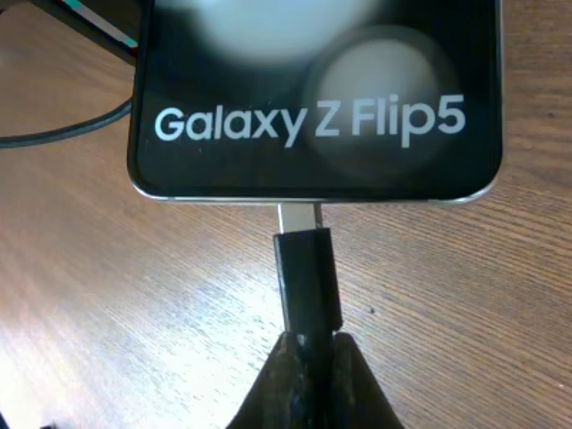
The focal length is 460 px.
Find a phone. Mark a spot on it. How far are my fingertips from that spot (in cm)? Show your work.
Where the fingertips would meet: at (324, 353), depth ≈ 9.5 cm
Phone: at (318, 97), depth ≈ 8.5 cm
Forward = object depth - fingertip depth = 8.5 - 9.5 = -1.0 cm
Right of the fingertips ≈ -0.1 cm
Down from the fingertips ≈ -5.1 cm
Distance = sqrt(forward^2 + right^2 + down^2) = sqrt((-1.0)^2 + (-0.1)^2 + (-5.1)^2) = 5.2 cm
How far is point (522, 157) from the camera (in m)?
0.169
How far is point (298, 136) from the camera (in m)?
0.085
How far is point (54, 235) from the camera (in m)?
0.427
